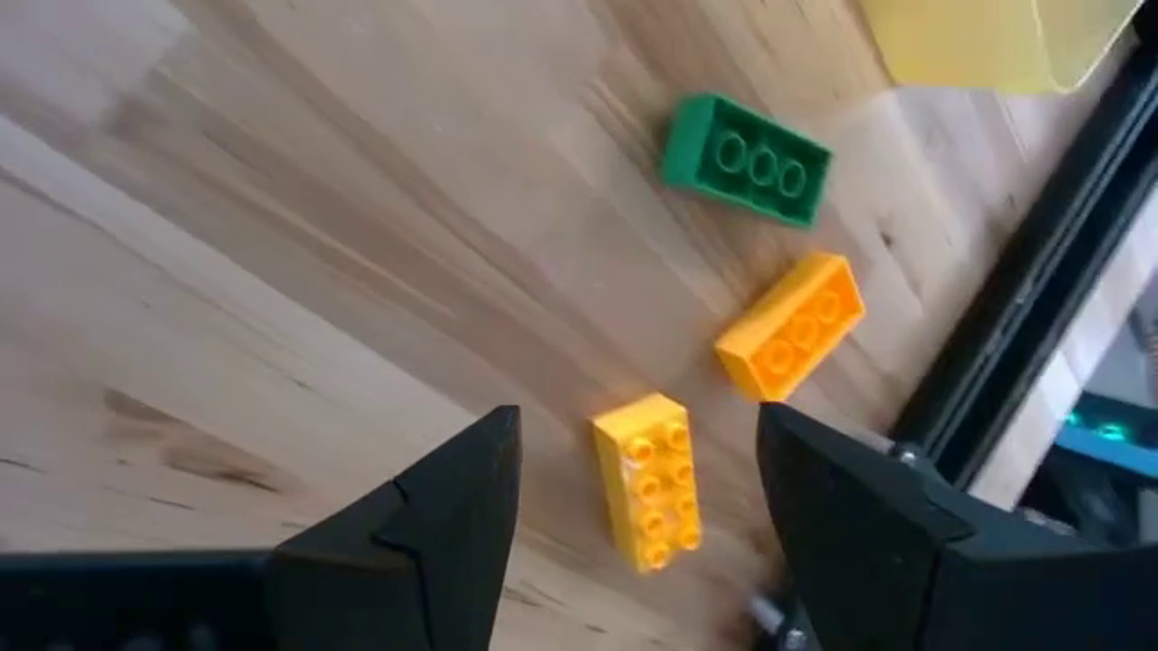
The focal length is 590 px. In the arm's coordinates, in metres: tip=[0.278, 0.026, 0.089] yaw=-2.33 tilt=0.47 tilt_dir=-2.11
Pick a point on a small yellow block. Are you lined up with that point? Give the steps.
Small yellow block: pixel (641, 431)
Going straight down, the gripper lands at: (486, 310)
Error right in the image ≈ 0.052 m
Error up in the image ≈ -0.047 m
Image right, in the arm's axes = (cos(yaw), sin(yaw)) = (cos(-2.33), sin(-2.33)) = (-0.688, -0.725)
Image up, in the arm's axes = (-sin(yaw), cos(yaw)) = (0.725, -0.688)
Move = error right × image right + error up × image up = 0.052 × (-0.688, -0.725) + (-0.047) × (0.725, -0.688) = (-0.070, -0.005) m
Target = tip + move = (0.278, 0.026) + (-0.070, -0.005) = (0.208, 0.021) m
Distance to move = √((-0.070)² + (-0.005)²) = 0.070 m
Lined up (within 0.02 m)? 0.070 ≥ 0.02, so no
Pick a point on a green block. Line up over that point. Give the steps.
Green block: pixel (737, 160)
Going straight down, the gripper lands at: (486, 310)
Error right in the image ≈ 0.089 m
Error up in the image ≈ 0.050 m
Image right, in the arm's axes = (cos(yaw), sin(yaw)) = (cos(-2.33), sin(-2.33)) = (-0.688, -0.725)
Image up, in the arm's axes = (-sin(yaw), cos(yaw)) = (0.725, -0.688)
Move = error right × image right + error up × image up = 0.089 × (-0.688, -0.725) + 0.050 × (0.725, -0.688) = (-0.025, -0.099) m
Target = tip + move = (0.278, 0.026) + (-0.025, -0.099) = (0.253, -0.073) m
Distance to move = √((-0.025)² + (-0.099)²) = 0.102 m
Lined up before moving (within 0.02 m)? 0.102 ≥ 0.02, so no
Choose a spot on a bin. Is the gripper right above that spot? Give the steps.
Bin: pixel (1023, 46)
Going straight down, the gripper lands at: (486, 310)
Error right in the image ≈ 0.191 m
Error up in the image ≈ 0.092 m
Image right, in the arm's axes = (cos(yaw), sin(yaw)) = (cos(-2.33), sin(-2.33)) = (-0.688, -0.725)
Image up, in the arm's axes = (-sin(yaw), cos(yaw)) = (0.725, -0.688)
Move = error right × image right + error up × image up = 0.191 × (-0.688, -0.725) + 0.092 × (0.725, -0.688) = (-0.065, -0.202) m
Target = tip + move = (0.278, 0.026) + (-0.065, -0.202) = (0.213, -0.176) m
Distance to move = √((-0.065)² + (-0.202)²) = 0.212 m
Lined up (within 0.02 m)? 0.212 ≥ 0.02, so no
